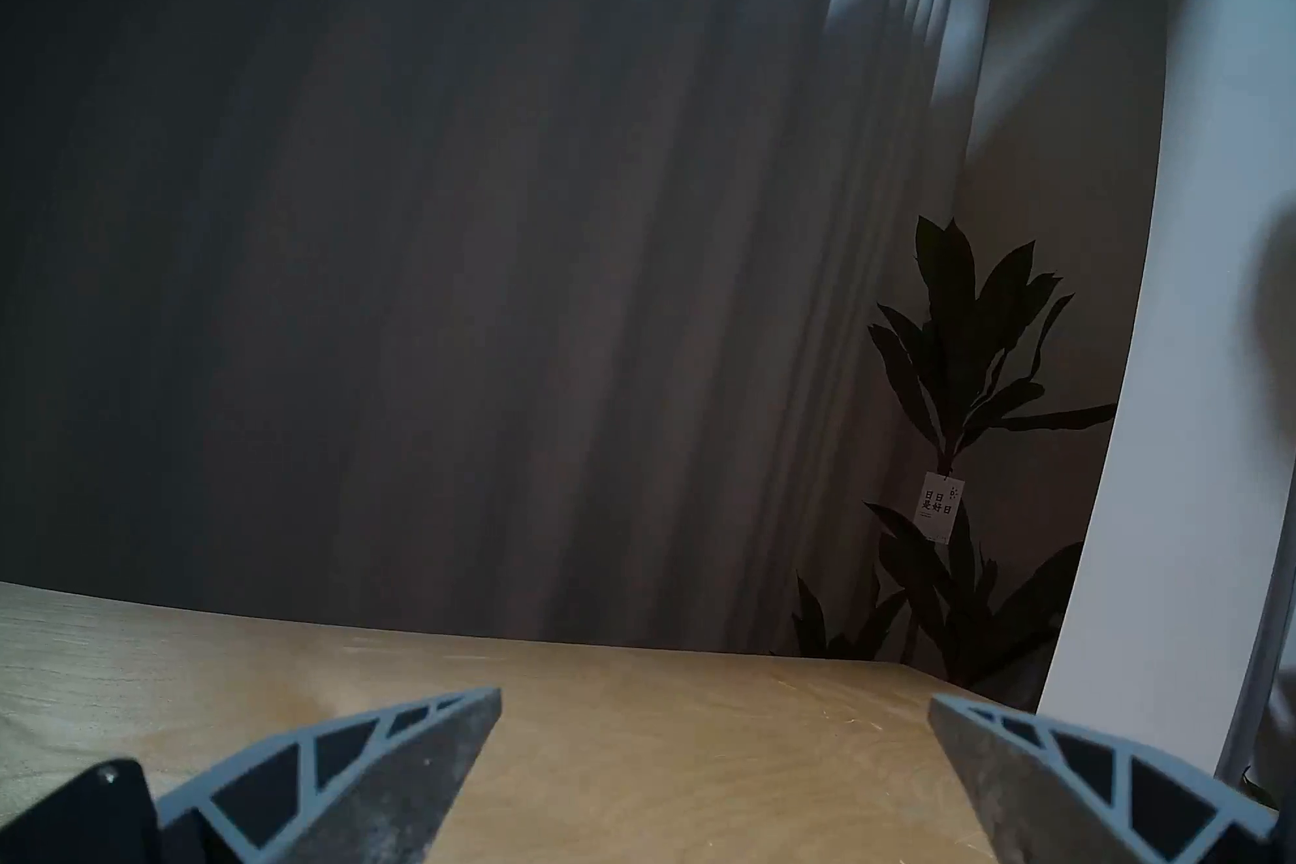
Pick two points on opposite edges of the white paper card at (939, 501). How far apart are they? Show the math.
Physical size ≈ 12.6 cm
Endpoints: (929, 539), (946, 476)
Size in the image = √((946 - 929)² + (539 - 476)²) = 65 px
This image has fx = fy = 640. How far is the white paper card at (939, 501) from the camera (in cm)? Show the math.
Depth = focal length × physical size / size in the image = 640 × 12.6 / 65 = 124.1 cm
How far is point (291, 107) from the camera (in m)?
0.72
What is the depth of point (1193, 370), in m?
0.68
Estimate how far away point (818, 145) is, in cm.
123.8
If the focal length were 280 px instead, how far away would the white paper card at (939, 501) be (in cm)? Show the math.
Depth = focal length × physical size / size in the image = 280 × 12.6 / 65 = 54.3 cm
